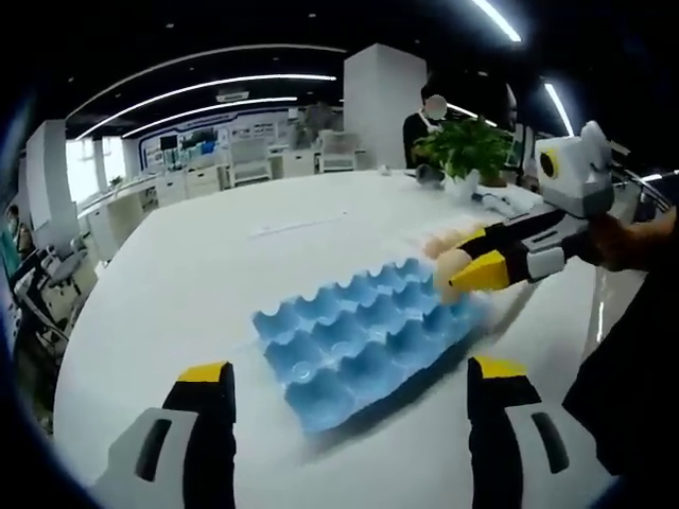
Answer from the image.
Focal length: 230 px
Would you say the surface at [449, 173] or the surface at [175, 224] is farther from the camera?
Options: the surface at [449, 173] | the surface at [175, 224]
the surface at [449, 173]
The surface at [262, 250] and the surface at [482, 189]: how much farther off is the second one?
Options: 60.7 centimeters | 126.7 centimeters | 264.7 centimeters | 29.1 centimeters
60.7 centimeters
Compared with the surface at [299, 378], is the surface at [299, 269] closer to the camera?
Options: Yes | No
No
how far away is the surface at [397, 398] from the camera in this shot
Options: 49.9 centimeters | 17.6 centimeters | 29.6 centimeters
17.6 centimeters
